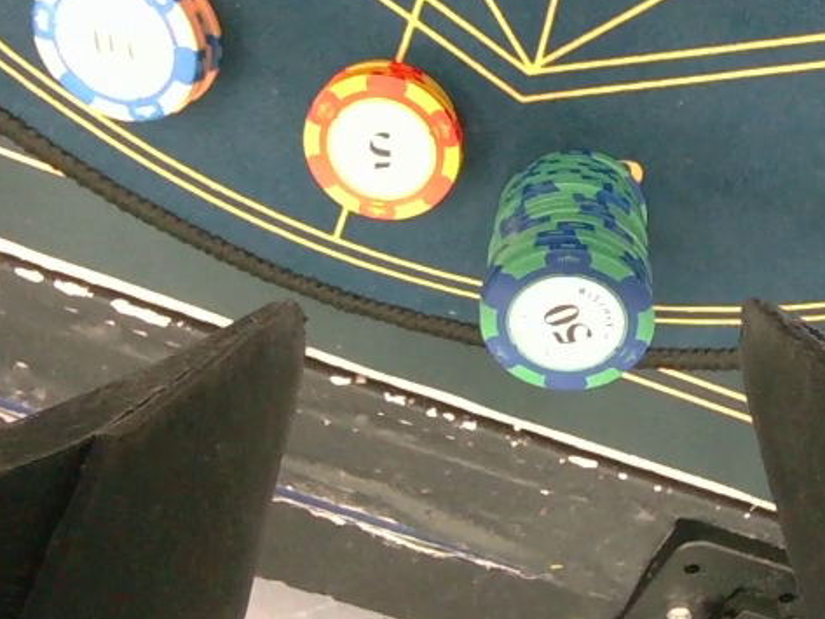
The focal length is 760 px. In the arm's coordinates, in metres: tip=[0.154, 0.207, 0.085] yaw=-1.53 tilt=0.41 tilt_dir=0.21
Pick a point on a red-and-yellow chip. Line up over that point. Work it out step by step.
Red-and-yellow chip: at (381, 129)
Spot straight below the gripper: (526, 297)
Error right in the picture ≈ -0.039 m
Error up in the picture ≈ 0.030 m
Picture right, in the arm's axes = (cos(yaw), sin(yaw)) = (cos(-1.53), sin(-1.53)) = (0.041, -0.999)
Picture up, in the arm's axes = (-sin(yaw), cos(yaw)) = (0.999, 0.041)
Move = error right × picture right + error up × picture up = -0.039 × (0.041, -0.999) + 0.030 × (0.999, 0.041) = (0.028, 0.040) m
New position = tip + move = (0.154, 0.207) + (0.028, 0.040) = (0.182, 0.247) m
Length of the move = √(0.028² + 0.040²) = 0.049 m
Lined up already (within 0.02 m)? 0.049 ≥ 0.02, so no
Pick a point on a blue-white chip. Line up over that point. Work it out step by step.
Blue-white chip: at (119, 46)
Spot straight below the gripper: (526, 297)
Error right in the picture ≈ -0.101 m
Error up in the picture ≈ 0.050 m
Picture right, in the arm's axes = (cos(yaw), sin(yaw)) = (cos(-1.53), sin(-1.53)) = (0.041, -0.999)
Picture up, in the arm's axes = (-sin(yaw), cos(yaw)) = (0.999, 0.041)
Move = error right × picture right + error up × picture up = -0.101 × (0.041, -0.999) + 0.050 × (0.999, 0.041) = (0.046, 0.103) m
New position = tip + move = (0.154, 0.207) + (0.046, 0.103) = (0.200, 0.310) m
Length of the move = √(0.046² + 0.103²) = 0.113 m
Lined up already (within 0.02 m)? 0.113 ≥ 0.02, so no
